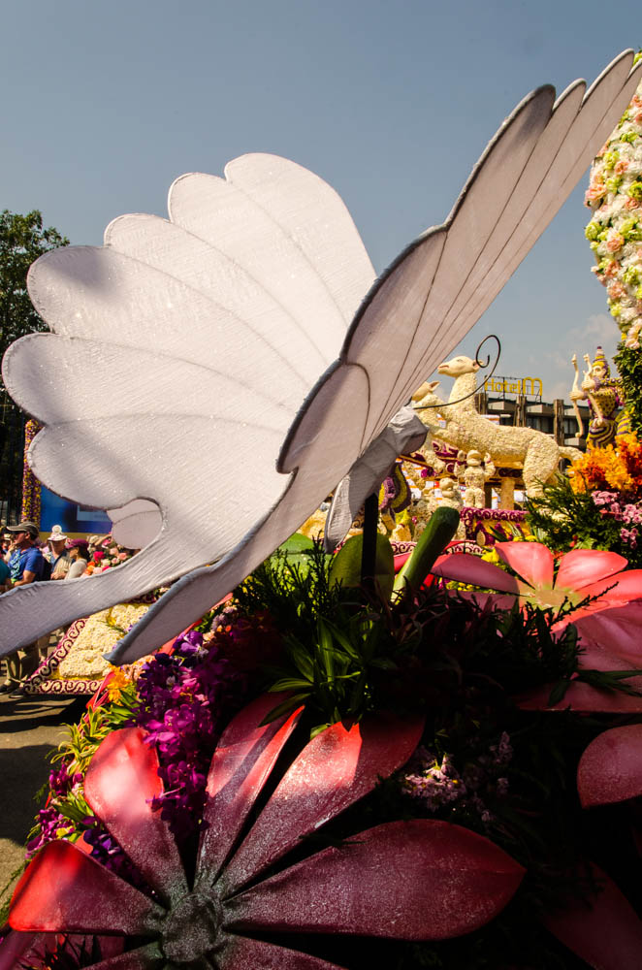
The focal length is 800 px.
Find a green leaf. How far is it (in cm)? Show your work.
Position in the image: (353, 565)
Opposite edges: (331, 564), (394, 565)
Span in pixels = √((394 - 331)² + (565 - 564)²) = 63 px
True span ≈ 17.9 cm
Depth = focal length × true span / span in pixels = 800 × 17.9 / 63 = 227.3 cm
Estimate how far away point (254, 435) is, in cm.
206.2
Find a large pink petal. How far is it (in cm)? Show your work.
Position in the image: (387, 887)
Opposite edges: (227, 904), (521, 869)
Span in pixels = √((521 - 227)² + (904 - 869)²) = 296 px
True span ≈ 66.1 cm
Depth = focal length × true span / span in pixels = 800 × 66.1 / 296 = 178.6 cm
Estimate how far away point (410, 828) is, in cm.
180.6
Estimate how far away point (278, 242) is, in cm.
220.1
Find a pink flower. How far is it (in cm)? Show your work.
Position in the image: (258, 854)
Opposite edges: (29, 865), (514, 861)
Span in pixels = √((514 - 29)² + (865 - 861)²) = 485 px
True span ≈ 112.0 cm
Depth = focal length × true span / span in pixels = 800 × 112.0 / 485 = 184.7 cm
